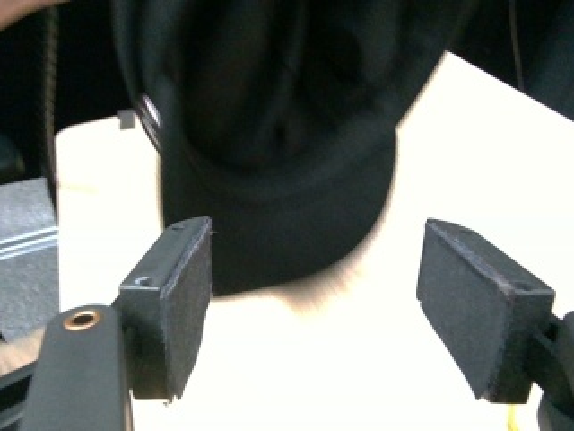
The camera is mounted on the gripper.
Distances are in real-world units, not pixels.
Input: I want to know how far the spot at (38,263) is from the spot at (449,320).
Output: Approximately 138.4 centimetres.
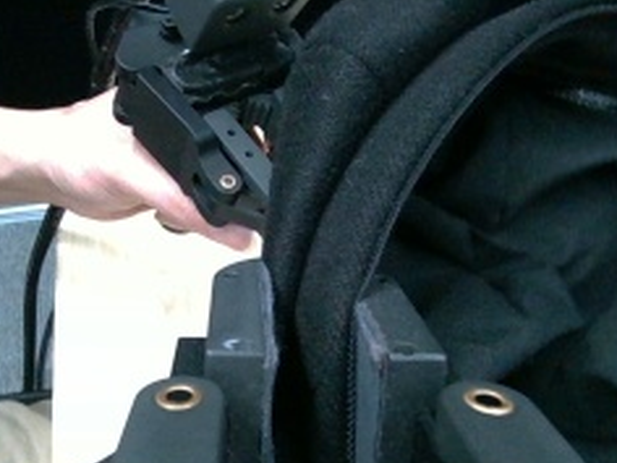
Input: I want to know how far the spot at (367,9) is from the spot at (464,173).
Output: Approximately 5.7 centimetres.
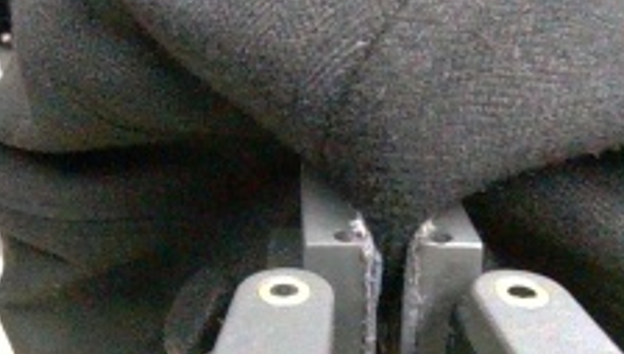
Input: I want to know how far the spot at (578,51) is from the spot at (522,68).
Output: Approximately 0.8 centimetres.
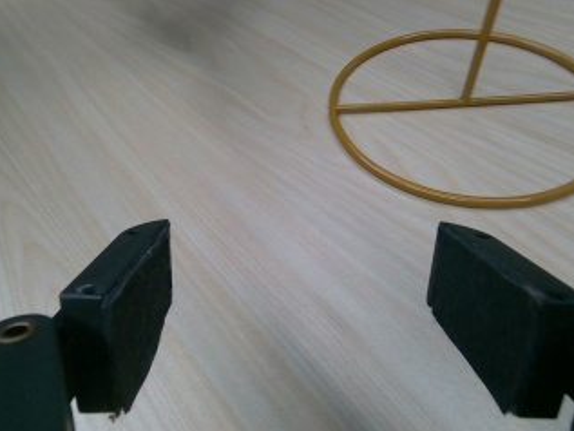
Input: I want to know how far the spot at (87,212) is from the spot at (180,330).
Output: Approximately 9.5 centimetres.
